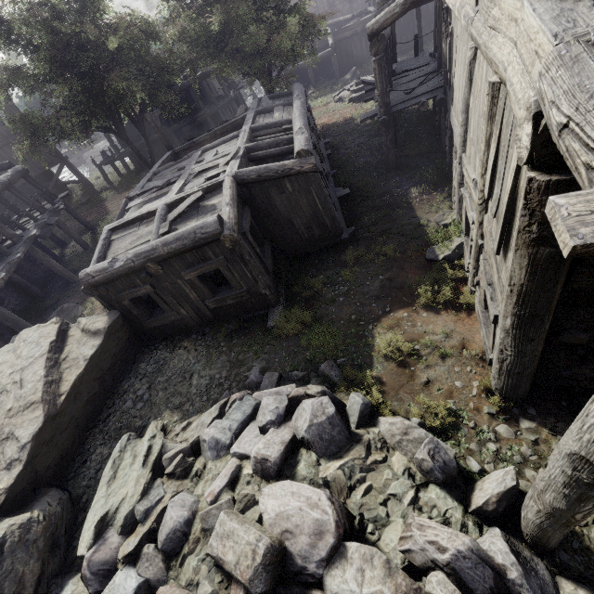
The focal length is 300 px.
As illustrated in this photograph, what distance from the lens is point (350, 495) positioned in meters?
4.39

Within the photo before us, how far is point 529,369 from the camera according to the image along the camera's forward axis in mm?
4391

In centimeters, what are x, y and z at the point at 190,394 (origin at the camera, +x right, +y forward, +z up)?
(-275, 768, -253)

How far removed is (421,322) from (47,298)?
56.4 ft

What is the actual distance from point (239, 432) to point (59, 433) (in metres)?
4.61

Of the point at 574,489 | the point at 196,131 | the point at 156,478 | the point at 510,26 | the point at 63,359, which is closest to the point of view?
the point at 574,489

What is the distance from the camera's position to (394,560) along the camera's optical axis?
148 inches

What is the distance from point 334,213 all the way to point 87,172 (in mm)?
59989

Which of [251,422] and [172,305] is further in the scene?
[172,305]

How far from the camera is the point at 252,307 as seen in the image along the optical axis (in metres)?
8.84

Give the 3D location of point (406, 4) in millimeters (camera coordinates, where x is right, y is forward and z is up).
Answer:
(3206, 8656, 8535)

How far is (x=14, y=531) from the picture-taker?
512 cm

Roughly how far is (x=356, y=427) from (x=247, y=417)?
215cm

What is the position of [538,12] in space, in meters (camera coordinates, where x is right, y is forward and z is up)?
(2.29, 2.82, 2.70)

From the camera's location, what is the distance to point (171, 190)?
379 inches

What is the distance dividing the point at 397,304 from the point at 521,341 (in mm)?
3527

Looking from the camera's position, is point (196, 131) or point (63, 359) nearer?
point (63, 359)

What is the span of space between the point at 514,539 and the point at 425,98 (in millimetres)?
12195

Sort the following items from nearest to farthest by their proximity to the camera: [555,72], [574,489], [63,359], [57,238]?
[555,72] < [574,489] < [63,359] < [57,238]

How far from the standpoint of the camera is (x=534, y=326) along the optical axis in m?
3.80

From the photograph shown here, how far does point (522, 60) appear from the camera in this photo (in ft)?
10.5

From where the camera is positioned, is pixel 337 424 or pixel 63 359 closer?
pixel 337 424

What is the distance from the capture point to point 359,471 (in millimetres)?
4578
